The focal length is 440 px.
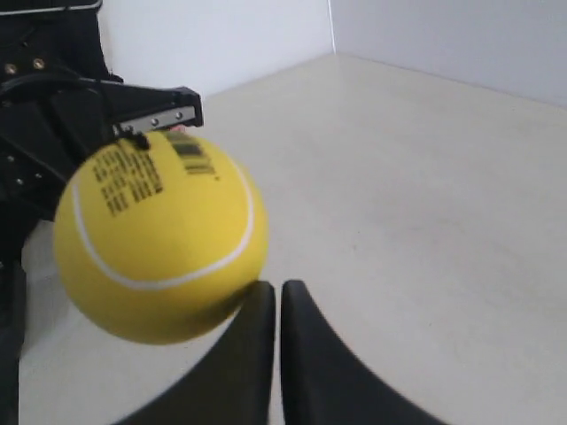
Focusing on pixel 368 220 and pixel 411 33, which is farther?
pixel 411 33

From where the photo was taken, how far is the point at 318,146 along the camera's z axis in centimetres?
60.2

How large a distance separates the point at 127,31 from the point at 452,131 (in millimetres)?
519

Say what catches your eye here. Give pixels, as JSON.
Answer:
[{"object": "black barcode label", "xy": [191, 150]}]

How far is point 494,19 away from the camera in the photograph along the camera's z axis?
1.911 feet

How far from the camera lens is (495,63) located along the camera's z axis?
61.1cm

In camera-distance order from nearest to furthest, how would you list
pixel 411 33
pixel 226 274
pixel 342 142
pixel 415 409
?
pixel 415 409
pixel 226 274
pixel 342 142
pixel 411 33

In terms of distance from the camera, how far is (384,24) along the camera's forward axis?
0.76 m

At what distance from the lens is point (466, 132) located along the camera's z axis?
0.56 m

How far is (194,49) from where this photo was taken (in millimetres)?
773

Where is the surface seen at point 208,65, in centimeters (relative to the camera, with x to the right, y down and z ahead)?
(-13.4, -23.7, 80.0)

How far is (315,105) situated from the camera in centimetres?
72.8

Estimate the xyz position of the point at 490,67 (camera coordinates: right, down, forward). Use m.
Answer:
(0.293, -0.179, 0.621)

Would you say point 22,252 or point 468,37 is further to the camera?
point 468,37

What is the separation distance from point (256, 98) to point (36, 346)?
1.811 feet

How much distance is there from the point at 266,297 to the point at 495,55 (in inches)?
24.49

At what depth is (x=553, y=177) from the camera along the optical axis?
1.487 ft

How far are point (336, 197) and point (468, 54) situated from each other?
0.33 m
